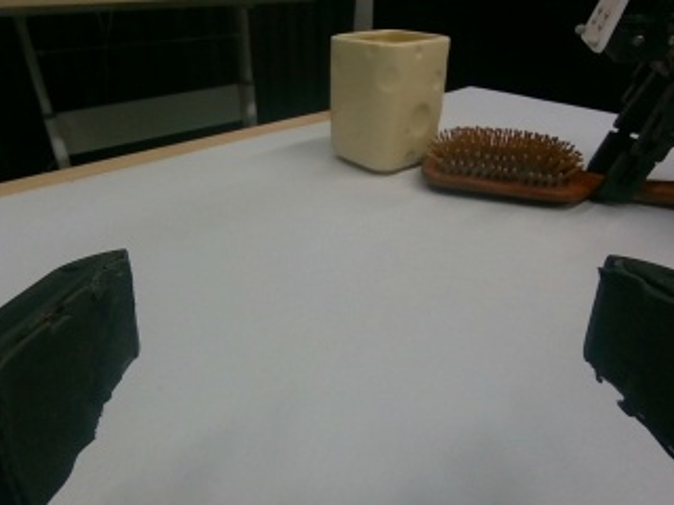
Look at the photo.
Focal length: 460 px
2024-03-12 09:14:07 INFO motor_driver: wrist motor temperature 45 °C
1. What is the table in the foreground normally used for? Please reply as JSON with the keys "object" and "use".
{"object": "table", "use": "providing a flat surface to place things on"}
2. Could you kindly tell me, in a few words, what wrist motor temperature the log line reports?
45 °C
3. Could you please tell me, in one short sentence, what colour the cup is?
The cup is cream.
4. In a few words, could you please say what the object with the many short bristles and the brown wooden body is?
A wooden hairbrush
5. Say which is more distant from the camera: point x=403, y=247 or point x=350, y=306.
Point x=403, y=247
